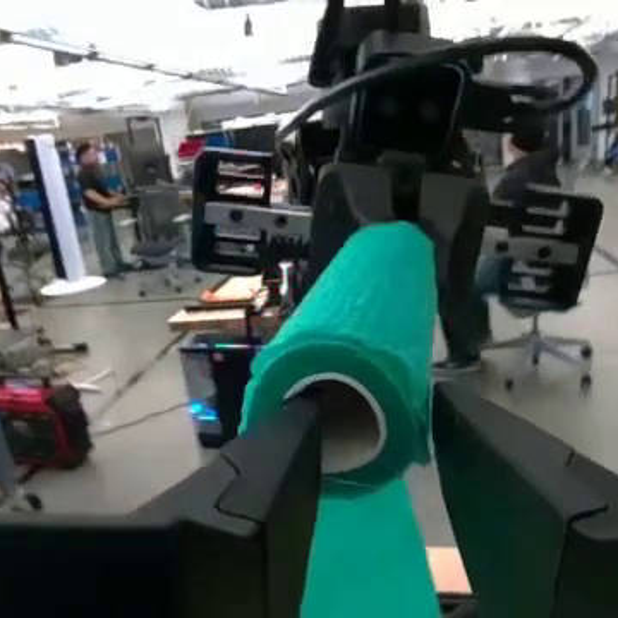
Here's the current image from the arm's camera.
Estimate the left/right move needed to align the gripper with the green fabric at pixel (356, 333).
0.4 cm left
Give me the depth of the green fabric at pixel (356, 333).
9.8 cm
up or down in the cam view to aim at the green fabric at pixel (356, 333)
up
